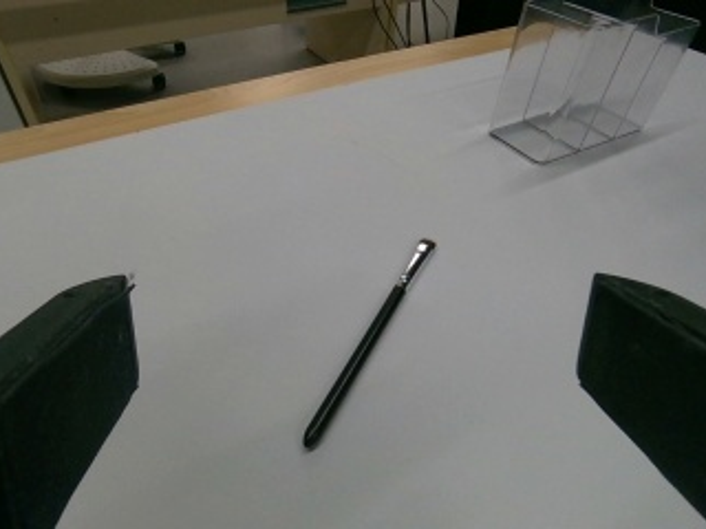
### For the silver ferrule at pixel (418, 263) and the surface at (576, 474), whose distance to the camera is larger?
The silver ferrule at pixel (418, 263).

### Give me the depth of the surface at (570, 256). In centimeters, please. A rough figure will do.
30 cm.

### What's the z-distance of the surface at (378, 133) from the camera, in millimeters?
400 mm.

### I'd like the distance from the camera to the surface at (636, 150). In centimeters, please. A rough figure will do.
40 cm.

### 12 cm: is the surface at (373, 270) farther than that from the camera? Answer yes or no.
Yes.

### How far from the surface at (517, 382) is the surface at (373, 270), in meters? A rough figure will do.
0.10 m.

